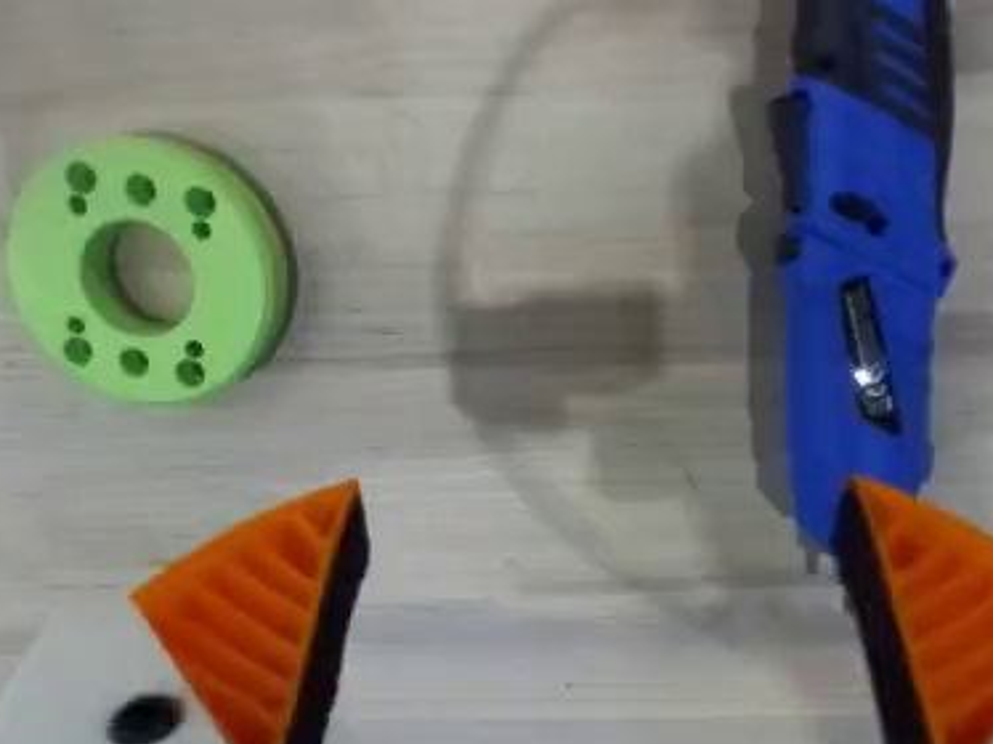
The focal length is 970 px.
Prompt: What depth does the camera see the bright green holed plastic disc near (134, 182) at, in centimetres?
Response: 31.3 cm.

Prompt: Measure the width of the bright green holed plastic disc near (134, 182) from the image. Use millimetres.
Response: 92 mm.

